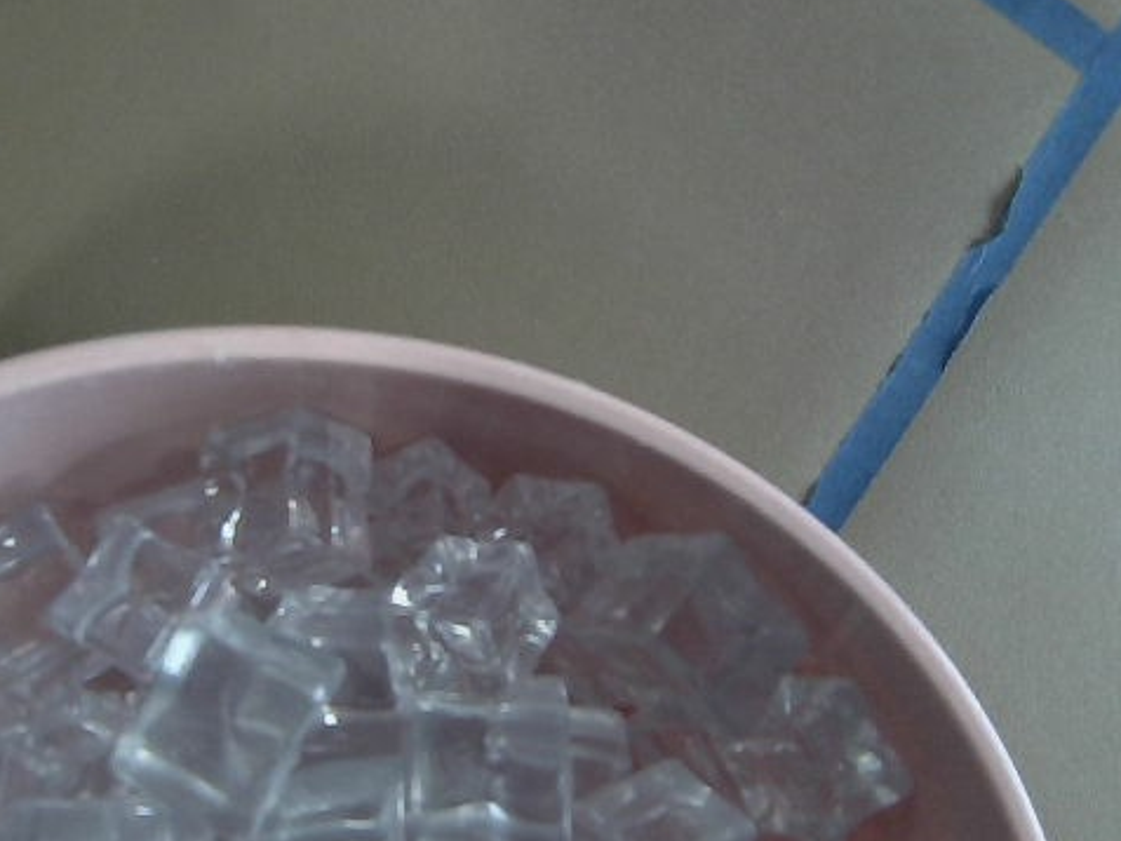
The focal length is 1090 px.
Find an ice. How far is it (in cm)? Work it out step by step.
Position in the image: (473, 619)
Endpoints: (388, 616), (558, 616)
Span in pixels = 558 - 388 = 170 px
True span ~ 2.5 cm
Distance = focal length * true span / span in pixels = 1090 * 2.5 / 170 = 16.0 cm
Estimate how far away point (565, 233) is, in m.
0.221
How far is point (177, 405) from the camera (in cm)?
15.0
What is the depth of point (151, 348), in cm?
11.9
